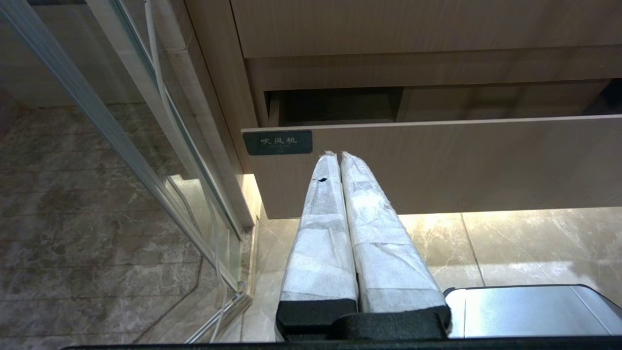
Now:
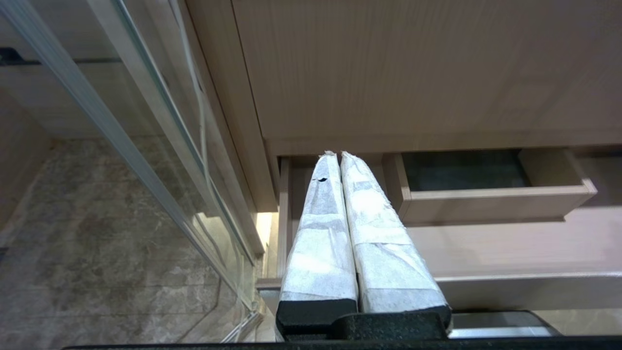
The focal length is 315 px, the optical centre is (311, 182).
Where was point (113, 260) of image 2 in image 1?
[79, 236]
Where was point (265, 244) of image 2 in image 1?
[255, 216]
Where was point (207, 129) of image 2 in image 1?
[164, 29]
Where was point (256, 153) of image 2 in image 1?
[237, 85]
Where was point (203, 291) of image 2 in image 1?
[181, 270]
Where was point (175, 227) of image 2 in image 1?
[152, 199]
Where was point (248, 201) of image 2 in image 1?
[230, 155]
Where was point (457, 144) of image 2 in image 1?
[491, 72]
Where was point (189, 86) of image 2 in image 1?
out of view
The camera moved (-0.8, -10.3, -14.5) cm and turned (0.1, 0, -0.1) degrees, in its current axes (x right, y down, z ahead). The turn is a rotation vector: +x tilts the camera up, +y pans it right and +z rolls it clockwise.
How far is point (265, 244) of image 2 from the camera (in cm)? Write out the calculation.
Same point in image 1: (255, 216)
Lens distortion: small
Corrected for the turn = (255, 216) rotated by (-0.1, 0, 0.1) degrees = (255, 216)
Parallax in y = 216 − 244 = -28 px
Pixels from centre = 216 − 182 = 34 px
Depth = (focal length × move down − pixels from centre × move ahead) ÷ parallax = (315 × (-10.3) − 34 × (-14.5)) ÷ (-28) = (-3244.5 − (-493)) ÷ (-28) = -2751.5 ÷ (-28) = 98.3 cm
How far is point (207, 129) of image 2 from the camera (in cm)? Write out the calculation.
Same point in image 1: (164, 29)
Lens distortion: small
Corrected for the turn = (164, 29) rotated by (-0.1, 0, 0.1) degrees = (164, 29)
Parallax in y = 29 − 129 = -100 px
Pixels from centre = 29 − 182 = -153 px
Depth = (focal length × move down − pixels from centre × move ahead) ÷ parallax = (315 × (-10.3) − (-153) × (-14.5)) ÷ (-100) = (-3244.5 − 2218.5) ÷ (-100) = -5463 ÷ (-100) = 54.6 cm
